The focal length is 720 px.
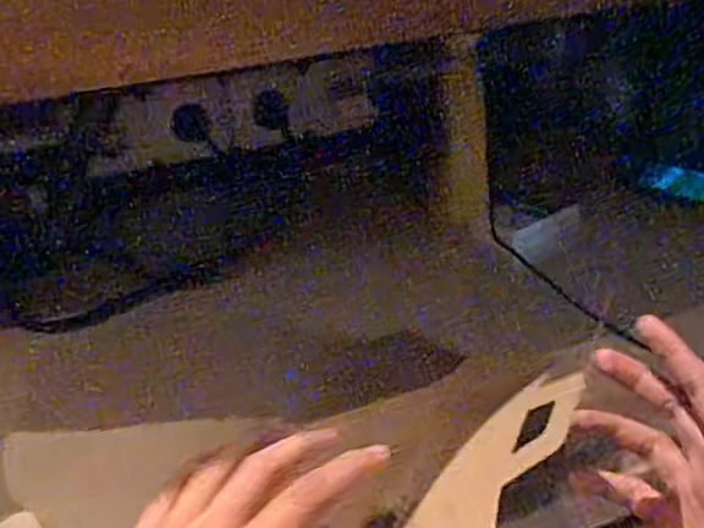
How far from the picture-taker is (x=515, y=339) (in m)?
0.621

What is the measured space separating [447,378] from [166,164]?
33.4 cm

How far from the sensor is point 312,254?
2.306ft

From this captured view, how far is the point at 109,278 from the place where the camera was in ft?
2.241

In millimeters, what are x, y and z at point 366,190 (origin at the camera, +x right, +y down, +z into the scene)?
(13, -71, 687)

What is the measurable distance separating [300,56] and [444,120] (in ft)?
0.493

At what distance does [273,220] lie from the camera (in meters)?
0.707

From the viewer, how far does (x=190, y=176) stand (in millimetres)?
697

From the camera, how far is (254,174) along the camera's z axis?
0.702 m

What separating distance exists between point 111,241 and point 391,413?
0.309 meters

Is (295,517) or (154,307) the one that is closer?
(295,517)

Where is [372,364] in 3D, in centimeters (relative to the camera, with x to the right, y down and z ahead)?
(1.9, 9.6, 68.8)

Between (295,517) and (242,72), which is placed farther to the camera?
(242,72)

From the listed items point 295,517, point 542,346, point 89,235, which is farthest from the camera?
point 89,235

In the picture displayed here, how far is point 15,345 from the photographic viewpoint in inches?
25.56

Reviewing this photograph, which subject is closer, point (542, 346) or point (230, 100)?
point (542, 346)

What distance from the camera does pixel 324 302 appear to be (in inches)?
27.70

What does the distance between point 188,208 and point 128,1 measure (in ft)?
0.633

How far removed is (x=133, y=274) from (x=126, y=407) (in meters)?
0.126

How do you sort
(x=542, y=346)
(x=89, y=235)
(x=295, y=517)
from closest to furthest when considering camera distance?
(x=295, y=517) → (x=542, y=346) → (x=89, y=235)

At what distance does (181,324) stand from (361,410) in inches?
7.58

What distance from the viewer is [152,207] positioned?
69.2 centimetres

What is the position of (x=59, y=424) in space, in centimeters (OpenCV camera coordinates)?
(-27.2, 14.9, 66.8)
